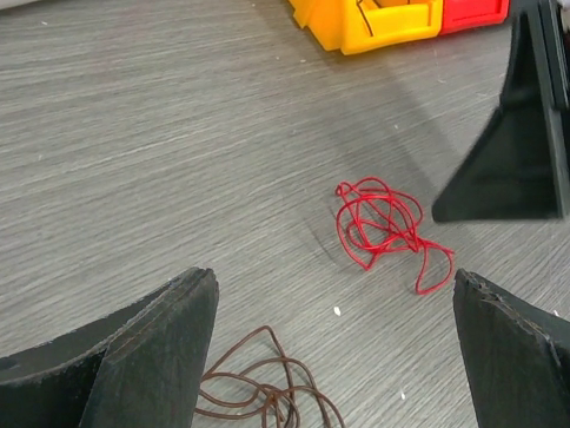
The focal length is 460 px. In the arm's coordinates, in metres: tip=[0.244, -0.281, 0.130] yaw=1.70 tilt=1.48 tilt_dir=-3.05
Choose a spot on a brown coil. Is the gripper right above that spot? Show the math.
Brown coil: pixel (274, 400)
Where the gripper would land: (249, 374)
Offset right in the image: about 0.012 m
Offset up in the image: about -0.013 m
Image right, in the arm's axes = (cos(yaw), sin(yaw)) = (cos(1.70), sin(1.70)) = (-0.129, 0.992)
Image up, in the arm's axes = (-sin(yaw), cos(yaw)) = (-0.992, -0.129)
Move = offset right * image right + offset up * image up = 0.012 * (-0.129, 0.992) + (-0.013) * (-0.992, -0.129) = (0.011, 0.014) m
New position = tip + move = (0.244, -0.281) + (0.011, 0.014) = (0.255, -0.267) m
Distance to move = sqrt(0.011^2 + 0.014^2) = 0.018 m
Lined up (within 0.02 m)? 0.018 < 0.02, so yes
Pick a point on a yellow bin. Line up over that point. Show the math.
Yellow bin: pixel (371, 14)
Where the gripper would land: (249, 374)
Offset right in the image: about 0.052 m
Offset up in the image: about 0.265 m
Image right, in the arm's axes = (cos(yaw), sin(yaw)) = (cos(1.70), sin(1.70)) = (-0.129, 0.992)
Image up, in the arm's axes = (-sin(yaw), cos(yaw)) = (-0.992, -0.129)
Move = offset right * image right + offset up * image up = 0.052 * (-0.129, 0.992) + 0.265 * (-0.992, -0.129) = (-0.270, 0.017) m
New position = tip + move = (0.244, -0.281) + (-0.270, 0.017) = (-0.026, -0.264) m
Distance to move = sqrt((-0.270)^2 + 0.017^2) = 0.271 m
Already lined up (within 0.02 m)? 0.271 >= 0.02, so no
